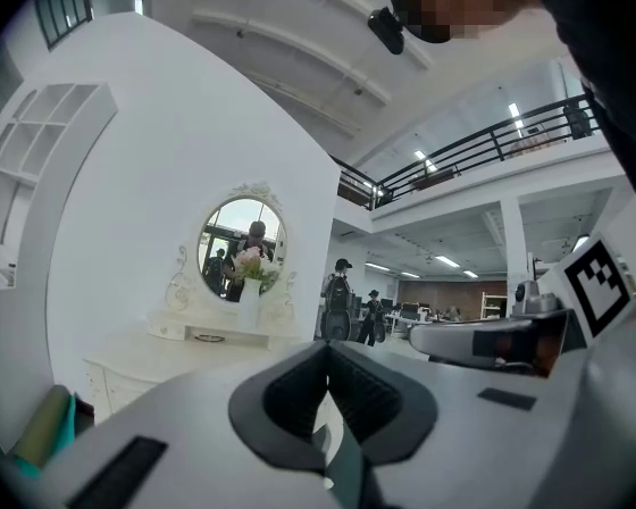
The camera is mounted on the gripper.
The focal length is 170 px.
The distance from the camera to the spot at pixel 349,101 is 11 feet.
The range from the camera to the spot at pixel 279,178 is 3 feet.
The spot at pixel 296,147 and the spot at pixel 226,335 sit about 4 feet from each other.
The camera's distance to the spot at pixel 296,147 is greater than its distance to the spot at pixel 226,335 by 1 foot.
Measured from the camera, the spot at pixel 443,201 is 6 feet away.
